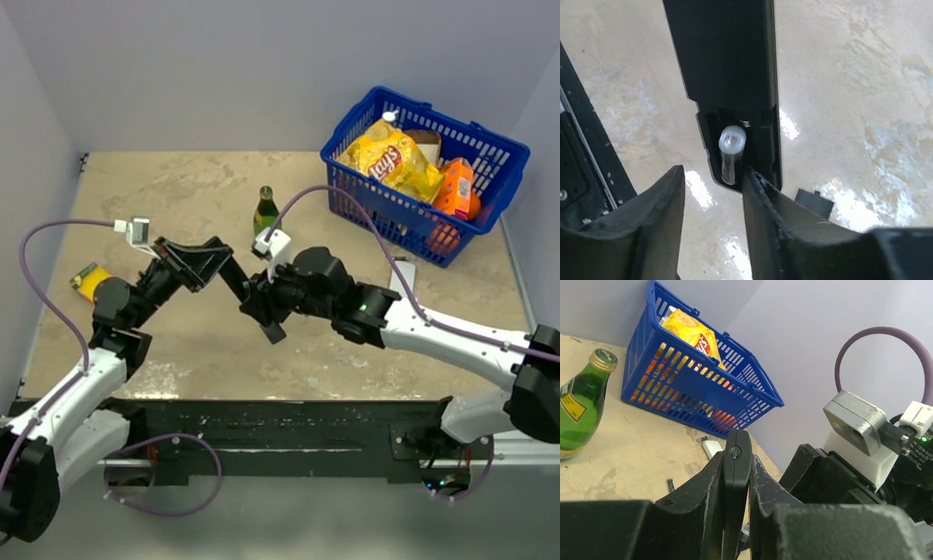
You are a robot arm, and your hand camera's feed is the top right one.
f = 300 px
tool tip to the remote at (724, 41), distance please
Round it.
Close to 7 centimetres.
